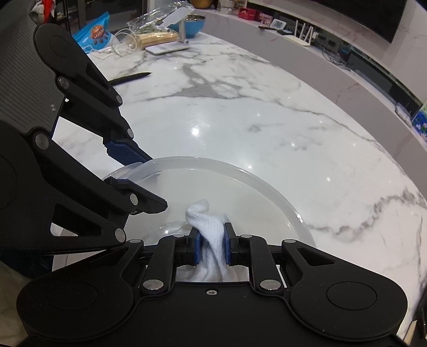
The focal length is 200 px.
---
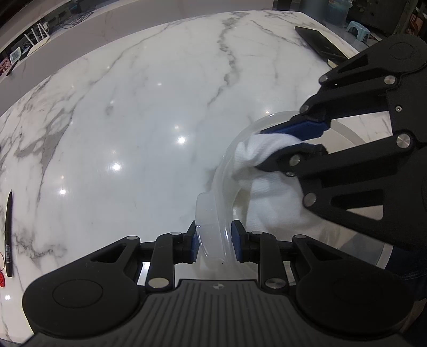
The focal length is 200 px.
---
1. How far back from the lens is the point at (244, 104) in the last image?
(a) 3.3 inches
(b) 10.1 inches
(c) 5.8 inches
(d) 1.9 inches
(b) 10.1 inches
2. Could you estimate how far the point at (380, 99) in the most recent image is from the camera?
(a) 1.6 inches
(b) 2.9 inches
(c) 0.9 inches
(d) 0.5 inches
(b) 2.9 inches
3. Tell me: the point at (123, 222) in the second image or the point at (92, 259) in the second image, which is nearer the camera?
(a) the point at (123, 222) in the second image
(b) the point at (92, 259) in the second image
(b) the point at (92, 259) in the second image
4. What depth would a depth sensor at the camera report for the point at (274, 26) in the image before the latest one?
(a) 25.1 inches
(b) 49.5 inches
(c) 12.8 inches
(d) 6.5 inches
(b) 49.5 inches
